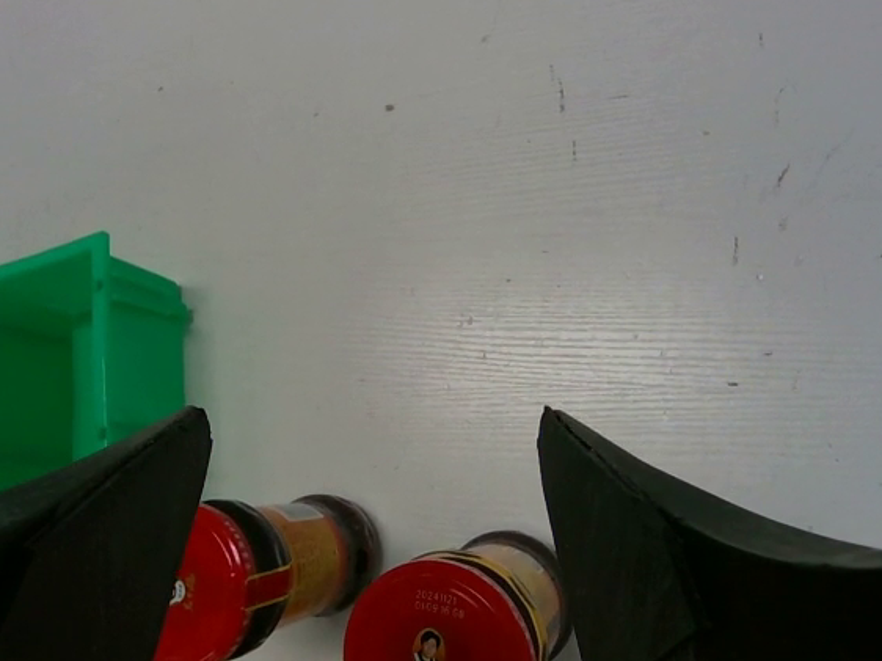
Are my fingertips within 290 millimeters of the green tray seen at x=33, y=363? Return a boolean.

false

